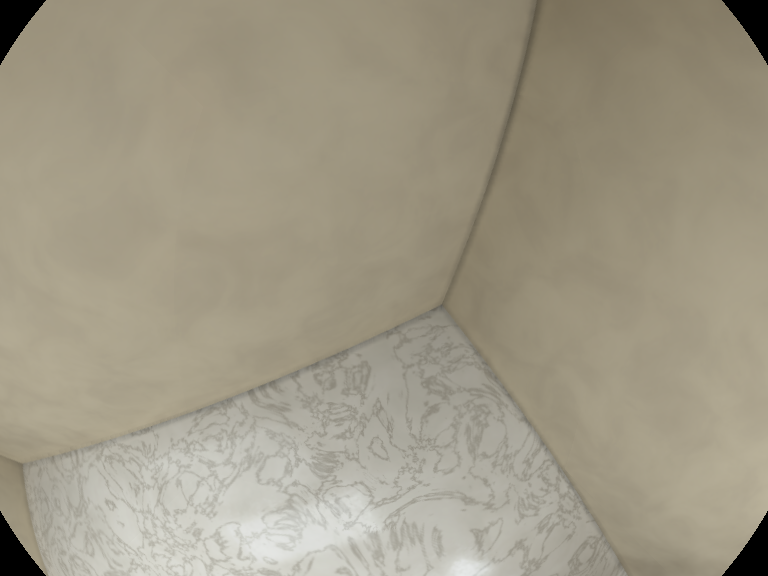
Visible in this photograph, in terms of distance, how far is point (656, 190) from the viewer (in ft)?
1.565

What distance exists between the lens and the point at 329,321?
1.337 metres

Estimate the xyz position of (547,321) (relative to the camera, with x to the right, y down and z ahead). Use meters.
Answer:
(0.780, 0.160, 1.107)

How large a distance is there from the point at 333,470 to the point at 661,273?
172.8 cm

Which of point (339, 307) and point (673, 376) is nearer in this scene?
point (673, 376)

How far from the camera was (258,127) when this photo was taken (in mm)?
521

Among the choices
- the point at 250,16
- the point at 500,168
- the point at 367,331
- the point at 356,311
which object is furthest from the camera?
the point at 367,331

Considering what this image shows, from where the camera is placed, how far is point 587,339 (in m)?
0.913

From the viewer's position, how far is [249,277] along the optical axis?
85.8cm

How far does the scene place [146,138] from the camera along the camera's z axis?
1.205 ft

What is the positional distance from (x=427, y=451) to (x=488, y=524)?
620 millimetres

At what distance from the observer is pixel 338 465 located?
1235mm

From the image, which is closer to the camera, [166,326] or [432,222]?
[166,326]

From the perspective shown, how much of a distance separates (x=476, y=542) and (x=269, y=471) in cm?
124.7

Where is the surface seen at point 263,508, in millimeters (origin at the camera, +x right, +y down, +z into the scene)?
(-665, 1217, 1015)

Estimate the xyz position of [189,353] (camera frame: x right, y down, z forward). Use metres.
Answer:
(-0.859, 0.289, 0.941)

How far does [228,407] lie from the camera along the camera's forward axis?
1.355 m

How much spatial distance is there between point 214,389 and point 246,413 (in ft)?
0.825

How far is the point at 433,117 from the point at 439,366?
1.412 metres

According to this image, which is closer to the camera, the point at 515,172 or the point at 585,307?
the point at 585,307

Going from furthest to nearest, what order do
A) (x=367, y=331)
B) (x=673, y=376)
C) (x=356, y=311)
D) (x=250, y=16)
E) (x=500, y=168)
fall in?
(x=367, y=331) → (x=356, y=311) → (x=500, y=168) → (x=673, y=376) → (x=250, y=16)

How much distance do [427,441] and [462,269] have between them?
1047 millimetres

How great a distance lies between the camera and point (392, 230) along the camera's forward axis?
1072mm
